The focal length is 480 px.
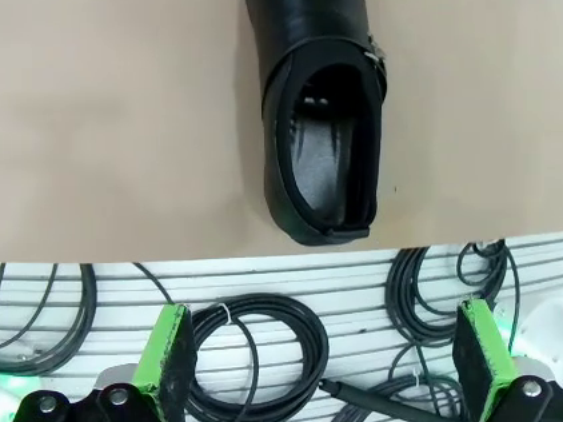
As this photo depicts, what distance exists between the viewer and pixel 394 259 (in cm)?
56.9

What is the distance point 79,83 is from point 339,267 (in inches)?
14.06

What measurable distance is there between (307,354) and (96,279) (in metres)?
0.255

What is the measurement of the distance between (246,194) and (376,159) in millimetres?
109

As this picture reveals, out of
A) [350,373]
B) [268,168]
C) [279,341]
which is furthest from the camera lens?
[350,373]

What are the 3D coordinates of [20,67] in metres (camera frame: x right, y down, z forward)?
(-0.186, -0.097, 0.296)

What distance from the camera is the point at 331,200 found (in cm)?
30.9

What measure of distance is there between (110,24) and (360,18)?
6.79 inches

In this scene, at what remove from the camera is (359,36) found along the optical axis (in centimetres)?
26.8

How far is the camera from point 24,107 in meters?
0.302

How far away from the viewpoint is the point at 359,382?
1.956ft

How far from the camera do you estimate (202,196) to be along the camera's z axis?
350mm

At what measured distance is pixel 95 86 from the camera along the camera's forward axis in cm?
31.3

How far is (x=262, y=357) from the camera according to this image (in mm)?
548

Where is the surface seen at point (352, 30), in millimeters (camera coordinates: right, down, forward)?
(41, -106, 266)

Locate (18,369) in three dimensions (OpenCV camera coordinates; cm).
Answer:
(-28.9, 17.6, 45.5)

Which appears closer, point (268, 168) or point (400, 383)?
point (268, 168)

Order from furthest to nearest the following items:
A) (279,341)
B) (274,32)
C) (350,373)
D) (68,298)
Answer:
(350,373)
(279,341)
(68,298)
(274,32)

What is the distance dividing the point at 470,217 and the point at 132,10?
1.084 ft

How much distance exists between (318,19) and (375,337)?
1.422ft

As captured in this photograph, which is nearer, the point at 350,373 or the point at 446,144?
the point at 446,144

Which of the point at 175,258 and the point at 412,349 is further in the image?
the point at 412,349

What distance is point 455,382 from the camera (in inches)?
24.99
